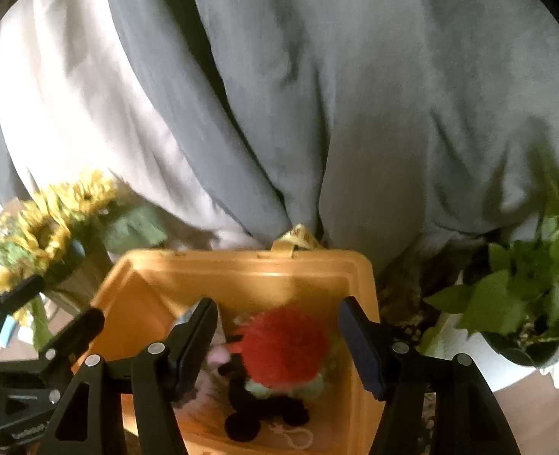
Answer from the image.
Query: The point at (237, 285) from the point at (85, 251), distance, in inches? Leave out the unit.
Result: 9
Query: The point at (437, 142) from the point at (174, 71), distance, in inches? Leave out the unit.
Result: 11
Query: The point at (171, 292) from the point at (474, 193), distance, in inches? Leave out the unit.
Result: 16
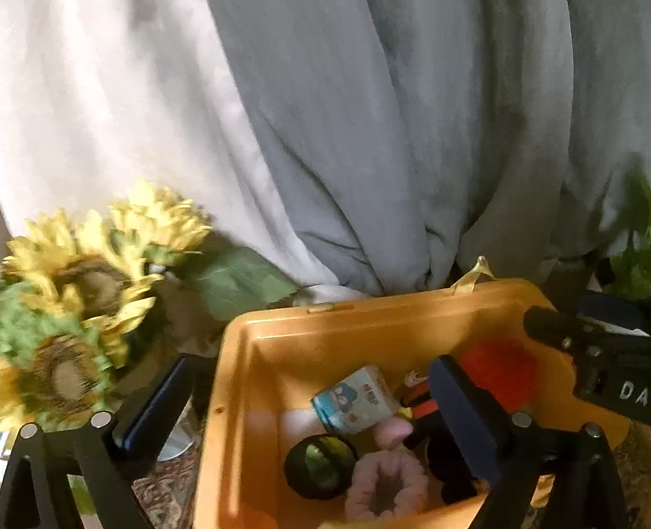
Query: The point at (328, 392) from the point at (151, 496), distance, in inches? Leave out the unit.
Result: 9
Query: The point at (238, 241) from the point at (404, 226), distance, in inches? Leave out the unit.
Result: 6
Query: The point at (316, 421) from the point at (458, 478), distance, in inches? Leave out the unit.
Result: 6
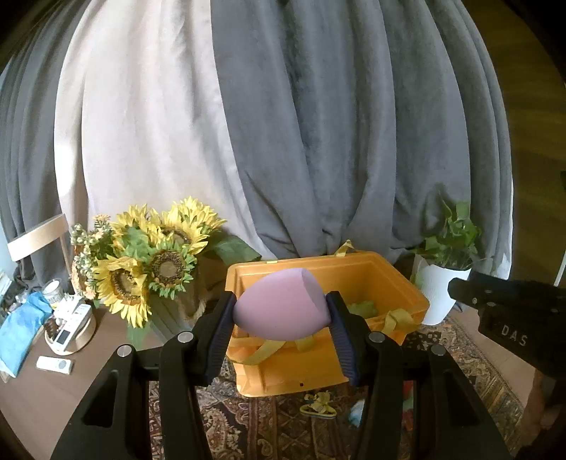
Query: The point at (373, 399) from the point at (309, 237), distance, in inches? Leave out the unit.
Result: 16
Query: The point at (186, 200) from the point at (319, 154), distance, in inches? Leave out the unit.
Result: 10
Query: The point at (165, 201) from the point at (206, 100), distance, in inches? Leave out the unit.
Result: 9
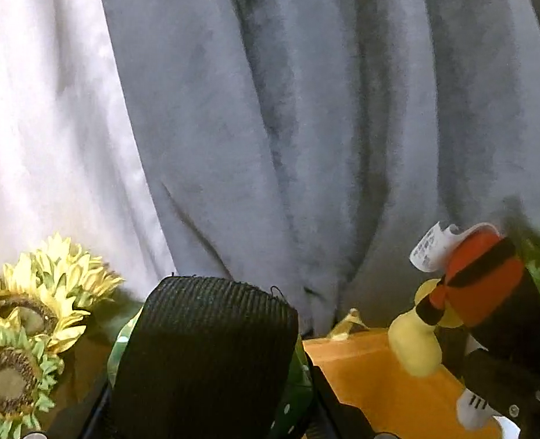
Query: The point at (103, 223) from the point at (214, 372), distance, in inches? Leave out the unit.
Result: 12
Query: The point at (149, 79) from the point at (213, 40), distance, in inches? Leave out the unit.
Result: 4
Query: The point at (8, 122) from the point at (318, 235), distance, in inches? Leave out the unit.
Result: 14
